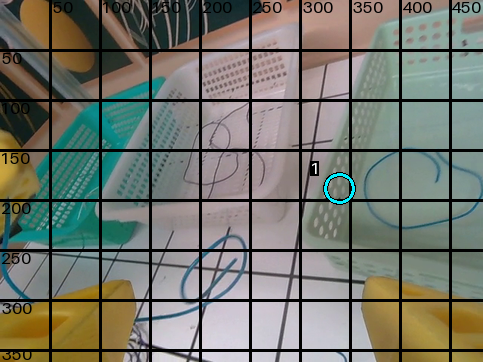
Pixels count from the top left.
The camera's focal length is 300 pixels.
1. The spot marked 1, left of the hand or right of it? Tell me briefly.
Right, judging by the image.
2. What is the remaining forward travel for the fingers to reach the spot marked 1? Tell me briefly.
20.7cm more.
